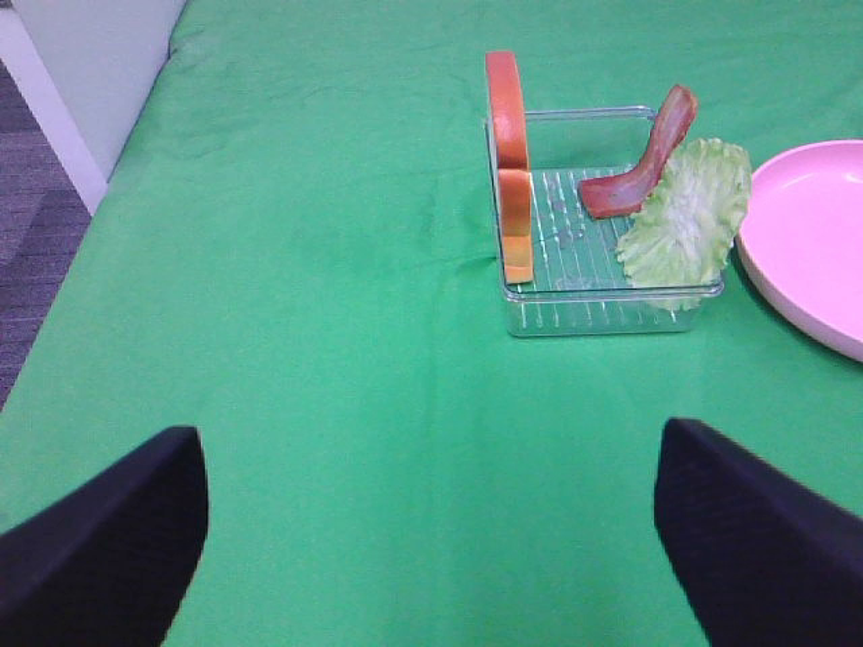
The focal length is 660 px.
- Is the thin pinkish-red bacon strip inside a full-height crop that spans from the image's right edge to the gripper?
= yes
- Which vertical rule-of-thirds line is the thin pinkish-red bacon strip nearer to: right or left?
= right
